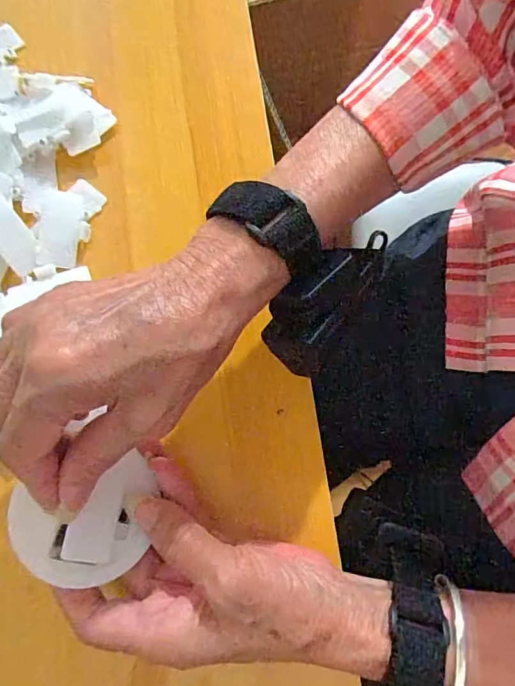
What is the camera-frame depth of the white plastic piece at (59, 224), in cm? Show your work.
Edge pixels: (75, 182), (75, 266)
Real size across the line of sight ≈ 5.3 cm
Size in pixels = 266 − 182 = 84 px
Focal length ≈ 470 px
Depth = focal length × real size ÷ size in pixels = 470 × 5.3 ÷ 84 = 29.7 cm
